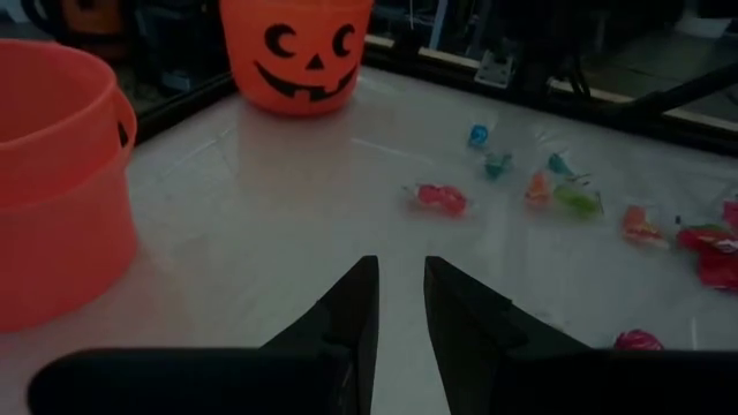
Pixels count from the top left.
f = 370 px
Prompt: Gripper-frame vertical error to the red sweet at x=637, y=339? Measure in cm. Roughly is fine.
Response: down: 10 cm

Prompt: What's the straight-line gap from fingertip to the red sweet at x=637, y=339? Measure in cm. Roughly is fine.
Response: ~21 cm

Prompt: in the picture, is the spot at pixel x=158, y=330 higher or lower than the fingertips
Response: lower

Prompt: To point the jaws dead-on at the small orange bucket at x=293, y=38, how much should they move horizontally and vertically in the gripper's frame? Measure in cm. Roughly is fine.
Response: left: 9 cm, up: 9 cm

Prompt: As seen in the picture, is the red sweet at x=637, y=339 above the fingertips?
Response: no

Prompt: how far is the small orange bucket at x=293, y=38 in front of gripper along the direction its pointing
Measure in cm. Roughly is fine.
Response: ~30 cm

